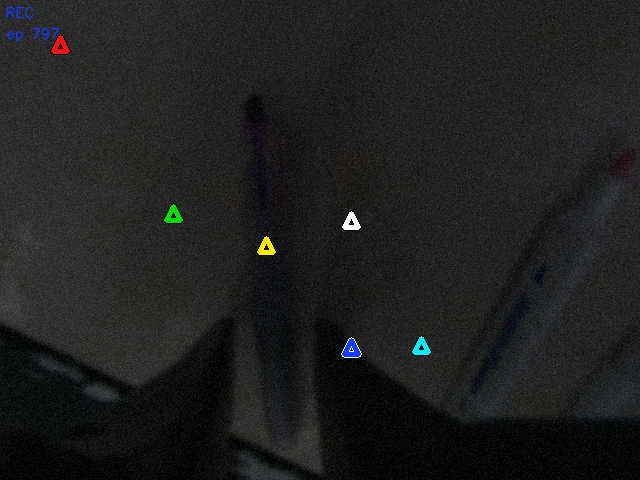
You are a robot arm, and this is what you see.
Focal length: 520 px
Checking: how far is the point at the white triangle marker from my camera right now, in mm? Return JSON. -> {"value_mm": 135}
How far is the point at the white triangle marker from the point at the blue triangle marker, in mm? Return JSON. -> {"value_mm": 33}
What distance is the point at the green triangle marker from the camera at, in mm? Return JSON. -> {"value_mm": 139}
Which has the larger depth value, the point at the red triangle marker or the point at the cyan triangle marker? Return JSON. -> {"value": "point at the cyan triangle marker"}
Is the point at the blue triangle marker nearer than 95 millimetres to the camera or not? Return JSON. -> {"value": false}
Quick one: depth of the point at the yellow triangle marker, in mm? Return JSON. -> {"value_mm": 127}
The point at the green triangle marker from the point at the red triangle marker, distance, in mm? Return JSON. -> {"value_mm": 49}
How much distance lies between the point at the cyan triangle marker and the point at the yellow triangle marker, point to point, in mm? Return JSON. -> {"value_mm": 55}
